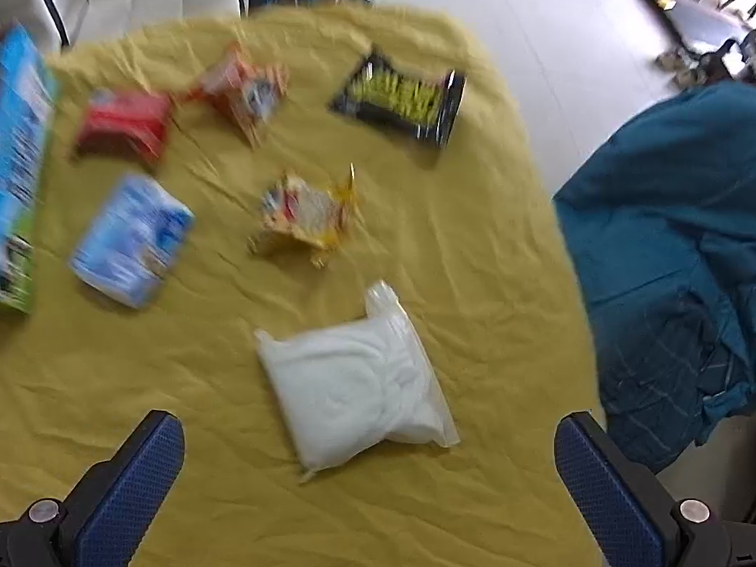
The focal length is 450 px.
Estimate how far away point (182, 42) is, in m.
0.401
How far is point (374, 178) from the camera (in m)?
0.372
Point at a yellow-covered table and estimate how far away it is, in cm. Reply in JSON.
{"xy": [11, 446], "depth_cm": 27.4}
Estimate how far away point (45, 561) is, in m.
0.054
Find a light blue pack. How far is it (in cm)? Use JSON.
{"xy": [130, 242], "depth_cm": 32.1}
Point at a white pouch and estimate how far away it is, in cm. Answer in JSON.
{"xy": [358, 388], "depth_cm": 28.1}
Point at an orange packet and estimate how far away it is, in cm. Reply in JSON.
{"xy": [243, 89], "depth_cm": 35.0}
